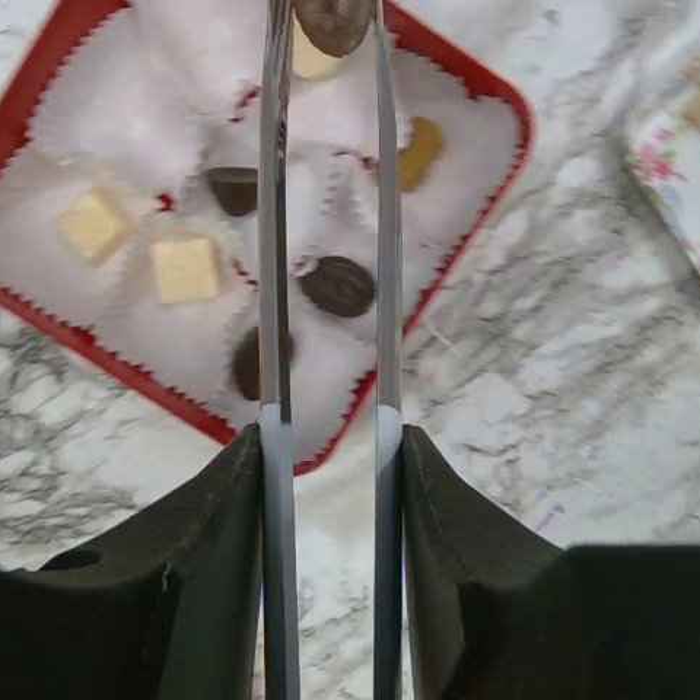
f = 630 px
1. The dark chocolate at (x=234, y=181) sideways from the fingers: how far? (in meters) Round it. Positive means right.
-0.05
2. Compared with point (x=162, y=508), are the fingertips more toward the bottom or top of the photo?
top
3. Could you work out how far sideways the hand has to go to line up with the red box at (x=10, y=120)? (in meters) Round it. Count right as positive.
-0.14
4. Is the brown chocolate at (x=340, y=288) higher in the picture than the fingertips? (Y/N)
Y
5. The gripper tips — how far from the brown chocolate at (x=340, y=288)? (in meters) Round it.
0.15
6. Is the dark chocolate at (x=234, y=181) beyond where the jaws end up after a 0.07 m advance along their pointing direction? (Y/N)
Y
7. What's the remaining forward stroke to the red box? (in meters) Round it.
0.16
